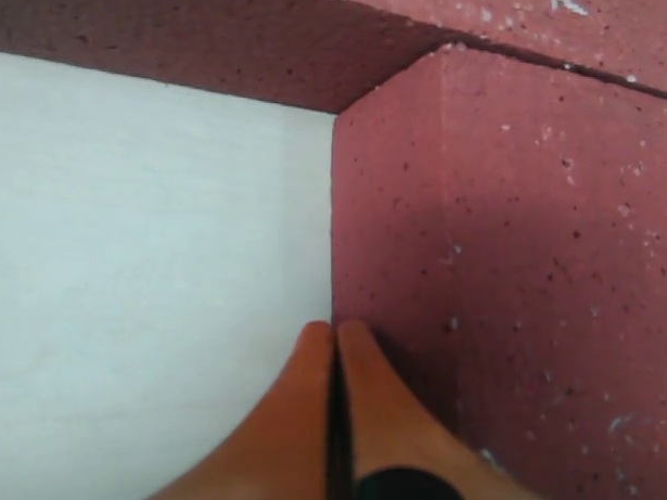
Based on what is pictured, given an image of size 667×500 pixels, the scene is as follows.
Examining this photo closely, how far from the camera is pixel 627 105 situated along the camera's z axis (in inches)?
5.00

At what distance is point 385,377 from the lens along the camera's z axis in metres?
0.09

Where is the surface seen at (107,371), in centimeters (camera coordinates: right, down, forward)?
(-4.7, 2.5, 11.4)

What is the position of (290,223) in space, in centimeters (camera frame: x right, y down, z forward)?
(-1.1, -0.7, 13.8)

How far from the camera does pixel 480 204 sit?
0.341 ft

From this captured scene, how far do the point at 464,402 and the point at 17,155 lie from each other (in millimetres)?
101

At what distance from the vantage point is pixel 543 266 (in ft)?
0.35

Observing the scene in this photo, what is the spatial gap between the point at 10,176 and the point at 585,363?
123mm

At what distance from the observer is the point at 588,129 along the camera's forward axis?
0.12 meters

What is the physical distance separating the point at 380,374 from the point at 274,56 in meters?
0.07

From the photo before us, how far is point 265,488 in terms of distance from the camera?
62mm

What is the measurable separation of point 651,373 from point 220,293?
9.7 centimetres

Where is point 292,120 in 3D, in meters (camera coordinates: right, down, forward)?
(-0.011, -0.035, 0.142)

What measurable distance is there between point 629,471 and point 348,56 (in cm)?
10.3

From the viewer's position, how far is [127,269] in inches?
4.66

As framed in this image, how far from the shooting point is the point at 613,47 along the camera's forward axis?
12.7 centimetres

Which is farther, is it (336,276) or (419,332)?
(336,276)

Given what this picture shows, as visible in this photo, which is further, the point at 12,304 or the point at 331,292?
the point at 331,292

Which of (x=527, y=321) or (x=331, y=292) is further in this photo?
(x=331, y=292)

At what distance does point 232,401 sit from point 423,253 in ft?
0.19

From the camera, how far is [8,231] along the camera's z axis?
109 millimetres
